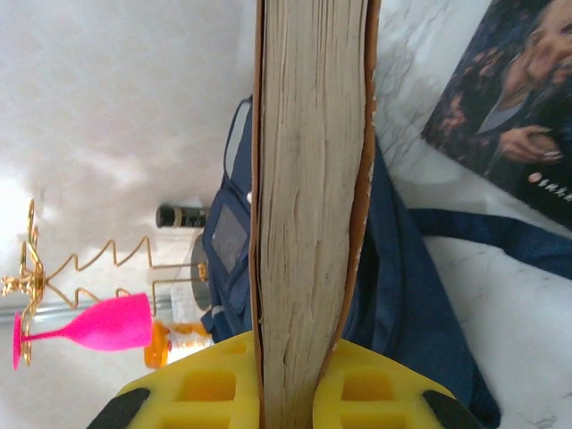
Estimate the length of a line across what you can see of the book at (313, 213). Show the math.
Actual span ≈ 1.9 cm
Endpoints: (251, 212), (365, 215)
Apparent span = √((365 - 251)² + (215 - 212)²) = 114 px
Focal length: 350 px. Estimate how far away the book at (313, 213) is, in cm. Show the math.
Distance from the camera = focal length · actual span / apparent span = 350 · 1.9 / 114 = 5.8 cm
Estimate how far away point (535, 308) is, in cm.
22.2
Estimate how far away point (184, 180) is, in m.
0.635
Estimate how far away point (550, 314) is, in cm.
21.5
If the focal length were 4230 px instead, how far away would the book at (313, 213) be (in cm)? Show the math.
Distance from the camera = focal length · actual span / apparent span = 4230 · 1.9 / 114 = 70.5 cm
